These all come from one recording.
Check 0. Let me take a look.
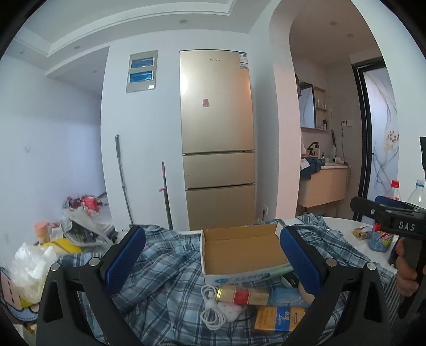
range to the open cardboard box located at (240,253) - 40.5 centimetres
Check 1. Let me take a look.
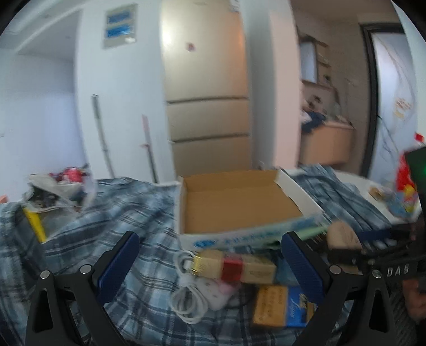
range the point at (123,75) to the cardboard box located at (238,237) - 161.5 centimetres
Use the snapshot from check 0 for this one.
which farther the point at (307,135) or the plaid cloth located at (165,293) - the point at (307,135)
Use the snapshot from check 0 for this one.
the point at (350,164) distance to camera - 151.2 centimetres
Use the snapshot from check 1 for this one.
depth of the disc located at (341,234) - 14.8 centimetres
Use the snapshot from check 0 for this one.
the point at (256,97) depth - 157.0 centimetres
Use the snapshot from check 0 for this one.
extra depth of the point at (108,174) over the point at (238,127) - 40.3 centimetres
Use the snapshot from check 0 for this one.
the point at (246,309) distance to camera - 22.5 centimetres
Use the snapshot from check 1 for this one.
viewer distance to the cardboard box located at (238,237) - 23.2 centimetres
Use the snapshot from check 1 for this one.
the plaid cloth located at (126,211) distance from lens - 30.0 centimetres
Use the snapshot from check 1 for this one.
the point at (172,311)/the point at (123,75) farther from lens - the point at (123,75)
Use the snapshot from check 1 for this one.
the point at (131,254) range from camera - 8.7 centimetres
